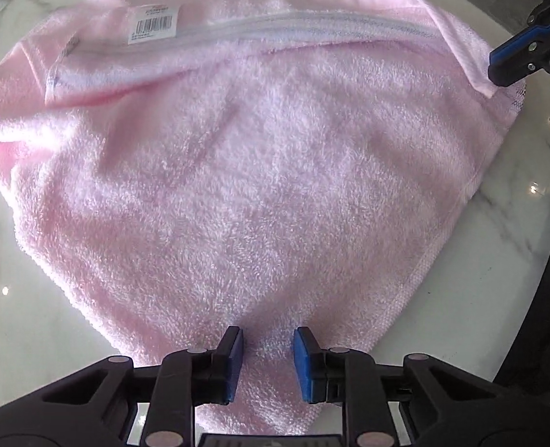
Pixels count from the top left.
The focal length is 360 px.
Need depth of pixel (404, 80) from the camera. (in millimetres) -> 198
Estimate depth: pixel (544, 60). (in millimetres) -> 152
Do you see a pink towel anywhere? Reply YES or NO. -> YES.
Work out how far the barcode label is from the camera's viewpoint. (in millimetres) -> 188
